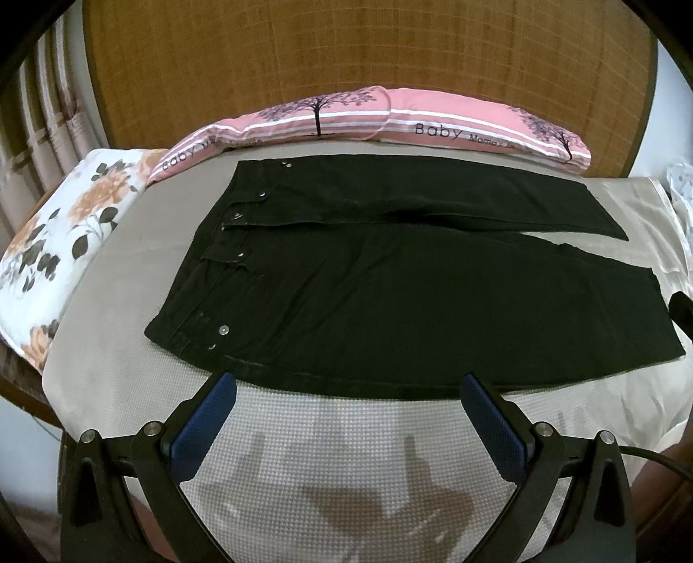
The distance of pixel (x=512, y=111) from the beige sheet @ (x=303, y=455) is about 73.2 centimeters.
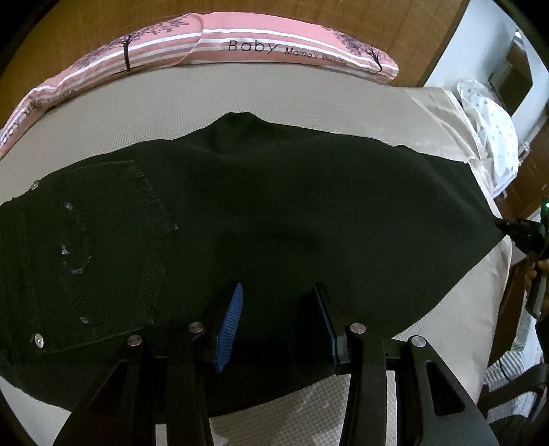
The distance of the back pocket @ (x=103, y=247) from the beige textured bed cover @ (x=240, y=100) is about 23.5 centimeters.
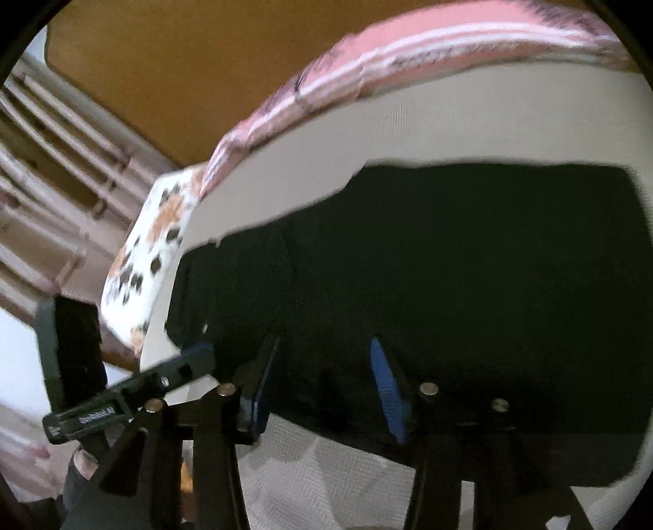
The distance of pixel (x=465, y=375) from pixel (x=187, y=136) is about 109.4 centimeters.
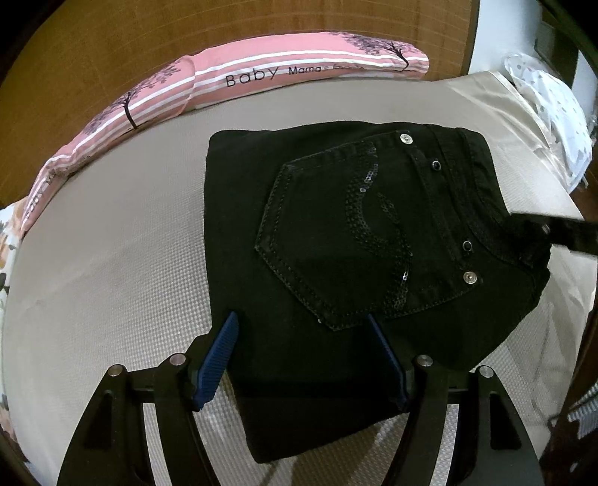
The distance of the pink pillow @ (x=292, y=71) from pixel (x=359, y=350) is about 44.2 centimeters.
